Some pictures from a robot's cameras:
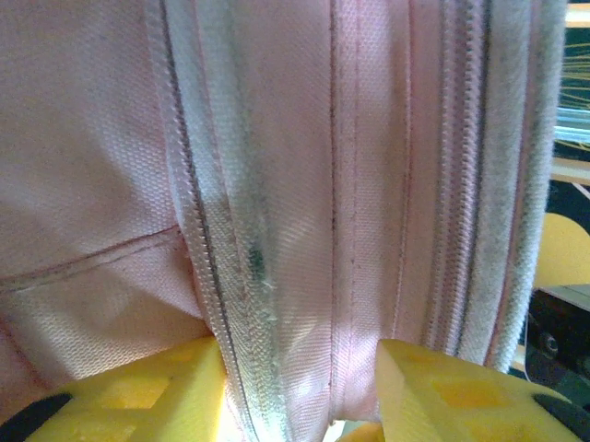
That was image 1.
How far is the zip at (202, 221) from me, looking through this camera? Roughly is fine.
Maybe 3 in.
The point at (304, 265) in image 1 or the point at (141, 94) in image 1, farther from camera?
The point at (304, 265) in image 1 is deeper.
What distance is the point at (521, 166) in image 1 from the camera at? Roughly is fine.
Somewhere near 3 in.
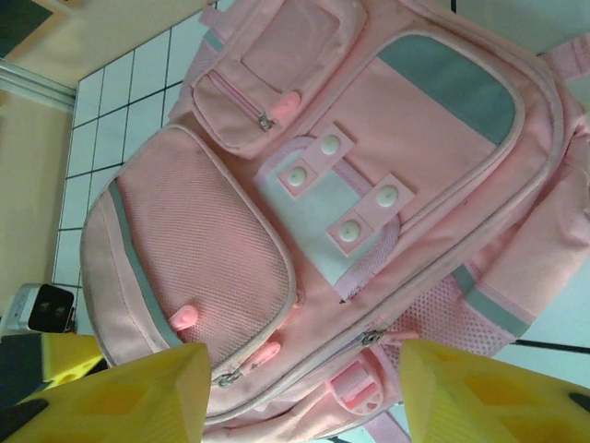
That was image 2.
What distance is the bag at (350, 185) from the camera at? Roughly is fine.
Roughly 10 in from the viewpoint.
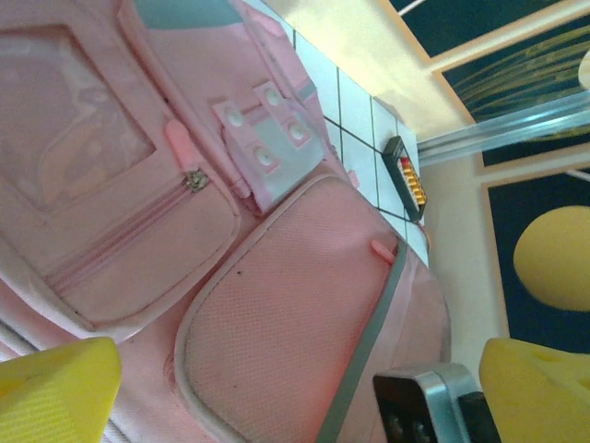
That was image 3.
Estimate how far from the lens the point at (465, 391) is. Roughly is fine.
About 5 in from the camera.
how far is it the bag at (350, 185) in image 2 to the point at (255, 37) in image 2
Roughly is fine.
roughly 7 in
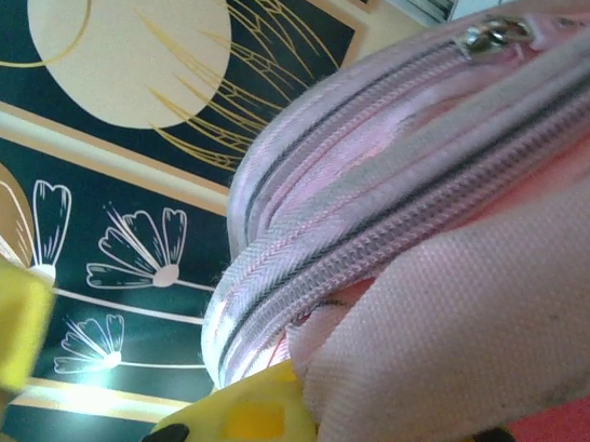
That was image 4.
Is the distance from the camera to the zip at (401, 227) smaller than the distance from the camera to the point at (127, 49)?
yes
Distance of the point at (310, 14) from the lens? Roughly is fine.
Roughly 25 in from the viewpoint.
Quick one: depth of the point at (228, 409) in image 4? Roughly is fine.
Looks like 3 in.
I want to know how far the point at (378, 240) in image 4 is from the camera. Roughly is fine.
Maybe 3 in.
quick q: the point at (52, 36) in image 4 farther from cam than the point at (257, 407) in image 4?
yes
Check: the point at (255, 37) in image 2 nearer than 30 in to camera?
yes
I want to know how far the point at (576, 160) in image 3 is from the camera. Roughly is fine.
Roughly 25 in.
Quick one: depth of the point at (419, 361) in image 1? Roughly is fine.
Depth: 3 in.
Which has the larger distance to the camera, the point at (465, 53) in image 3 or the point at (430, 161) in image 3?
The point at (430, 161) in image 3, I'd say.
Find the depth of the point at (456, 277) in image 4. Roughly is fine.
2 in or so.
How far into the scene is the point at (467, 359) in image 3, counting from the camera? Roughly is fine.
Depth: 27 in.
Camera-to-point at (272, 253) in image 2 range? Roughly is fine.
Approximately 10 in.
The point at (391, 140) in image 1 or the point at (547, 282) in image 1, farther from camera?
The point at (547, 282) in image 1 is the farther one.
